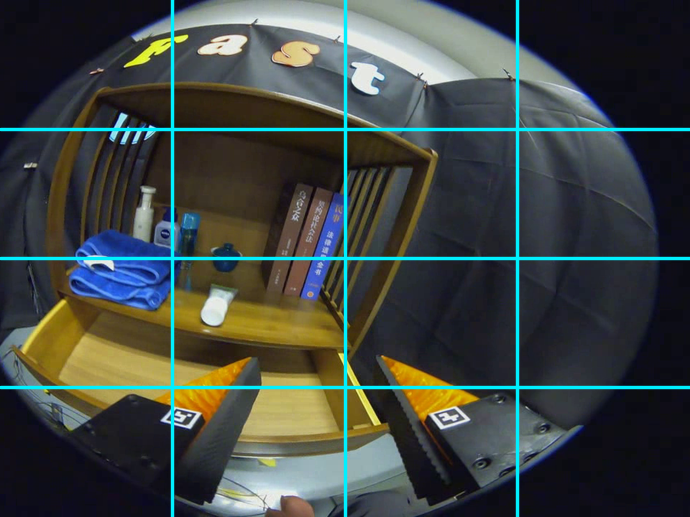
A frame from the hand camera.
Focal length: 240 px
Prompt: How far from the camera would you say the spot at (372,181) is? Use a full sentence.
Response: The depth of the spot at (372,181) is 47.1 cm.

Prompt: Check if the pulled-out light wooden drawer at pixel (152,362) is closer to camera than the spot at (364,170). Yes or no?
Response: Yes.

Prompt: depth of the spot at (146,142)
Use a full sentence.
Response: Relative to the camera, the spot at (146,142) sits at a depth of 34.2 cm.

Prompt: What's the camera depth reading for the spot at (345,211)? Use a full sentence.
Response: As far as I can tell, the spot at (345,211) is 46.4 cm from the camera.

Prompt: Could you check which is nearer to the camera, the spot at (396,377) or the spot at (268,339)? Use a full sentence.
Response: Out of the spot at (396,377) and the spot at (268,339), closest to the camera is the spot at (396,377).

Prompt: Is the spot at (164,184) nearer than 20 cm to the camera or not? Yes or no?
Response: No.

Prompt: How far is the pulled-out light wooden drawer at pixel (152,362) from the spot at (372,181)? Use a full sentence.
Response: The real-world distance between the pulled-out light wooden drawer at pixel (152,362) and the spot at (372,181) is approximately 57.1 cm.

